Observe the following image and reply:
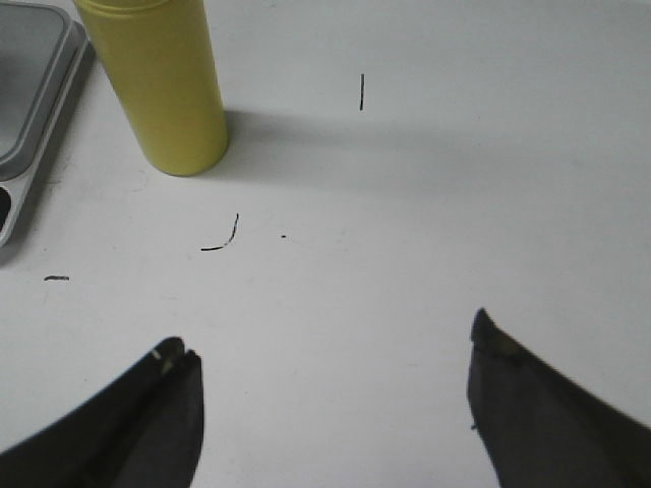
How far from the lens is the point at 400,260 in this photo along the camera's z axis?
344 mm

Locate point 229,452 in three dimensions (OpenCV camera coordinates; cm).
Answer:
(-5.3, 12.5, 28.6)

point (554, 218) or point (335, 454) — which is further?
point (554, 218)

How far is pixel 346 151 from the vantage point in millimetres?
382

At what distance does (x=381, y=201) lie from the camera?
14.34 inches

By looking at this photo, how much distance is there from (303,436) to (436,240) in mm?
157

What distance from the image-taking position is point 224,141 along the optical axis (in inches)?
14.37

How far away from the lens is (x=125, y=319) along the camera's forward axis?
0.32 meters

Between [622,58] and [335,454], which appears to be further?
[622,58]

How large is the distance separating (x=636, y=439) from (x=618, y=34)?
19.31 inches

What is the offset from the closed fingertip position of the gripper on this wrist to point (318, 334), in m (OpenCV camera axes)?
(-0.005, 0.033, 0.202)

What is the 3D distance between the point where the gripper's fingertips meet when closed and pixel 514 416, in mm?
40

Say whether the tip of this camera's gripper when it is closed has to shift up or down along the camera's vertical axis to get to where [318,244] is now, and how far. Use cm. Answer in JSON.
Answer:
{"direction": "up", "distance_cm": 2.3}

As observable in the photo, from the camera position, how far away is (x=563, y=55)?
1.437 feet

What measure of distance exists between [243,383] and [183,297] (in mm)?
69

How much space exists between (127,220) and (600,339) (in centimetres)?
32.3

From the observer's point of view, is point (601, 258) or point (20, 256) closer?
point (20, 256)

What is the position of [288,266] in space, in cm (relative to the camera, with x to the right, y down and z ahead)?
(-2.3, 2.3, 33.8)

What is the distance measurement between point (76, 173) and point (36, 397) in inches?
6.02

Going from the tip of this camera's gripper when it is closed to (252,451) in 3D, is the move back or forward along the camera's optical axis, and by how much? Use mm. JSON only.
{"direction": "forward", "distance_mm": 170}

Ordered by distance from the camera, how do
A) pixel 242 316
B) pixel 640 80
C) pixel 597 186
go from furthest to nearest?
pixel 640 80 → pixel 597 186 → pixel 242 316

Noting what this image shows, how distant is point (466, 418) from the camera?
30.0 centimetres

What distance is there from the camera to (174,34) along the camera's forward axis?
255mm

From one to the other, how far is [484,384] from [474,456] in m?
0.22

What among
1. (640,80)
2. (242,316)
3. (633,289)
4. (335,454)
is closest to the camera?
(335,454)

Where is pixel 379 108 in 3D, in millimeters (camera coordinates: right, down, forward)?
(46, -99, 402)

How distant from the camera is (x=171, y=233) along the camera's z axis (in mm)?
344
